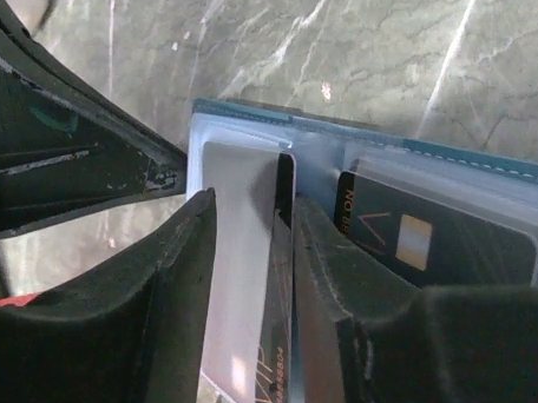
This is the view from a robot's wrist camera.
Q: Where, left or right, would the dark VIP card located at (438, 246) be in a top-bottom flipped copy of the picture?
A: right
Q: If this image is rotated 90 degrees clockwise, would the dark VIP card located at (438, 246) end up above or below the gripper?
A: below
